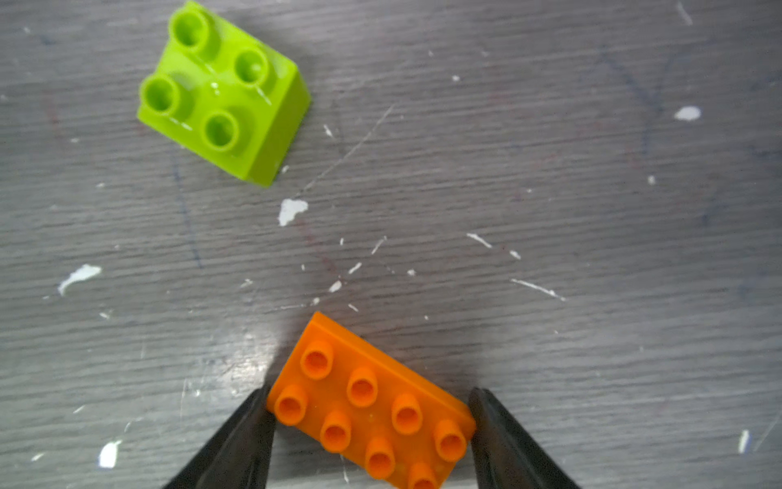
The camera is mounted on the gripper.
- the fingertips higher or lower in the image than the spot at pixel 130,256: lower
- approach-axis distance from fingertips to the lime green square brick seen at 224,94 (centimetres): 1.3
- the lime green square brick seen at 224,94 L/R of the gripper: left
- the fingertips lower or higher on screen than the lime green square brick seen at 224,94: lower
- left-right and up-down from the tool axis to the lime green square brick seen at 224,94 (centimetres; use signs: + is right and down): (-3.9, -8.9)
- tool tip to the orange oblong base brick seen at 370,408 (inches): 0.5
